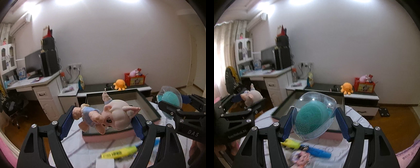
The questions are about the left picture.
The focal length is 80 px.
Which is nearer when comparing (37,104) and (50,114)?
(50,114)

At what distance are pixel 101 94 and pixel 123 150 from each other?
0.941 ft

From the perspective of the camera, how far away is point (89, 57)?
4.009ft

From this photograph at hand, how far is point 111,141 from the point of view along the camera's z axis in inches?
8.32

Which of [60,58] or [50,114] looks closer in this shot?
[50,114]

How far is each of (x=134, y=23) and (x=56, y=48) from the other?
1423mm

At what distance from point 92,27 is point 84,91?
3.375 feet

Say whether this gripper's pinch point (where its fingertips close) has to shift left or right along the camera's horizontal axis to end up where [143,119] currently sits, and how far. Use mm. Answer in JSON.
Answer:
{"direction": "right", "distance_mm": 47}

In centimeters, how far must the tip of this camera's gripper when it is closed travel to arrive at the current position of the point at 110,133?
12.5

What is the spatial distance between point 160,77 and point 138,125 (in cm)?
194.9

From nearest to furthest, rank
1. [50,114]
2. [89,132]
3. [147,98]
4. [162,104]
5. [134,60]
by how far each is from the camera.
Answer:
[162,104]
[89,132]
[50,114]
[147,98]
[134,60]

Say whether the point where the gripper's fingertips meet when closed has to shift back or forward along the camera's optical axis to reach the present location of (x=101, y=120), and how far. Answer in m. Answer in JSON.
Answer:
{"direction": "back", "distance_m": 0.055}

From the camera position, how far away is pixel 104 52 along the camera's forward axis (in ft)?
3.960

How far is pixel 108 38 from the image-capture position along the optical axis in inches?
44.00

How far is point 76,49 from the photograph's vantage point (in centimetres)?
115.3

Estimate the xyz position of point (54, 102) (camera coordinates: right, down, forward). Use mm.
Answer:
(-622, 236, 913)

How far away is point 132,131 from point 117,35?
52.00 inches

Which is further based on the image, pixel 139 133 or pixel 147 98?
pixel 147 98

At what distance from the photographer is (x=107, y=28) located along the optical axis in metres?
1.048

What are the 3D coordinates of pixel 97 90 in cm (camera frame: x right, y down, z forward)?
(-4.8, 7.5, 118.5)

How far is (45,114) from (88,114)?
1.641 metres

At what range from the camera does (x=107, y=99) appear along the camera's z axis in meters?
0.091

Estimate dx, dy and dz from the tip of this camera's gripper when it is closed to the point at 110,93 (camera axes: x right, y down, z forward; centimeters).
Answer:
(5.1, 0.8, 27.6)

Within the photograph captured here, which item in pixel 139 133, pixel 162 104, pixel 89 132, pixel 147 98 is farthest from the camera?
pixel 147 98

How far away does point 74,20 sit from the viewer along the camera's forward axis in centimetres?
93.7

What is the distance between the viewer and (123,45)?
1.175 m

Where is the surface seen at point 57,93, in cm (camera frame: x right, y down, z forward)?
(-63.5, 12.1, 104.1)
